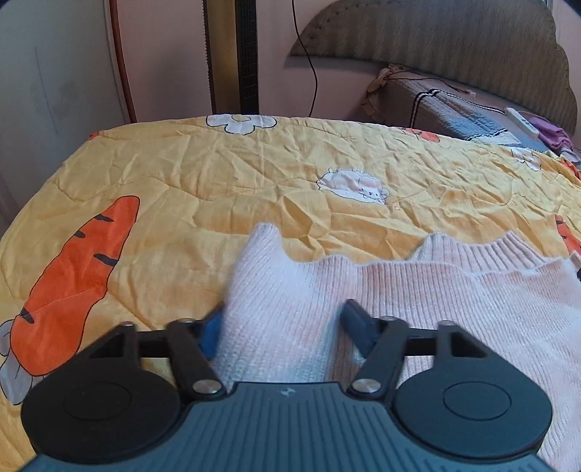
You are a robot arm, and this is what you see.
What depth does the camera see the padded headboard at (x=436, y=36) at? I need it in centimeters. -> 77.5
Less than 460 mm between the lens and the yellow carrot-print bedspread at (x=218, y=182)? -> Yes
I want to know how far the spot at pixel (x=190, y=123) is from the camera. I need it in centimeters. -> 36.5
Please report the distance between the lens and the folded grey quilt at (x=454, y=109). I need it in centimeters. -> 61.3
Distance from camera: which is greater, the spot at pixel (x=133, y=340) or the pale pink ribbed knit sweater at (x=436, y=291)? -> pale pink ribbed knit sweater at (x=436, y=291)
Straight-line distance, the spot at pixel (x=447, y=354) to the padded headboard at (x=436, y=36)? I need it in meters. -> 1.289
